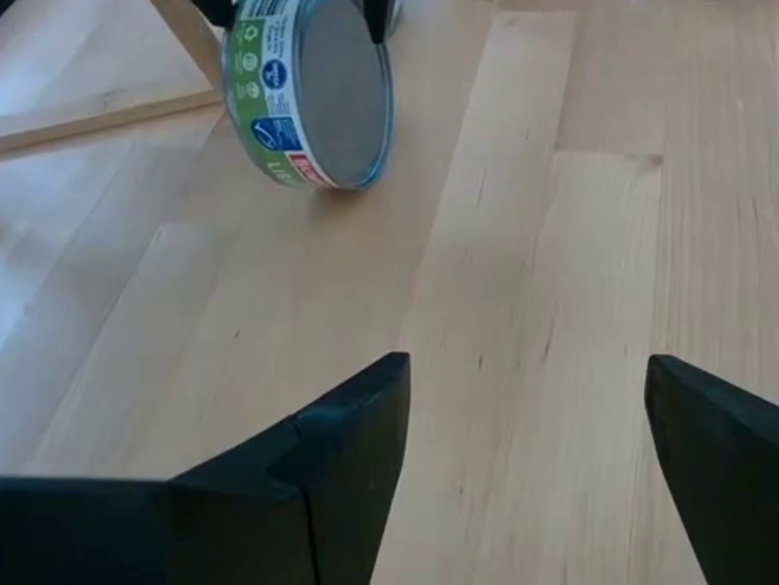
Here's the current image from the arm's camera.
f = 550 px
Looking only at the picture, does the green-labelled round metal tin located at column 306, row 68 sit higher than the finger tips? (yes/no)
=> Yes.
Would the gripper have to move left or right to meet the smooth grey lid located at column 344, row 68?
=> Left!
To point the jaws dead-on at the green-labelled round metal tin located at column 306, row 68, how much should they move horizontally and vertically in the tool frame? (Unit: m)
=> Move 0.069 m to the left and 0.063 m up.
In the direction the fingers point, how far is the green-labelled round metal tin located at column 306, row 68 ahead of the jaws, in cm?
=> Roughly 11.5 cm.
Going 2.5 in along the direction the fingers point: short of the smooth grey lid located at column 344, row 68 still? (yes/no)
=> Yes.
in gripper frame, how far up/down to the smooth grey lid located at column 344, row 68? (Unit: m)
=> The up/down move of the end effector in its own frame that lines it up with the smooth grey lid located at column 344, row 68 is 0.063 m up.
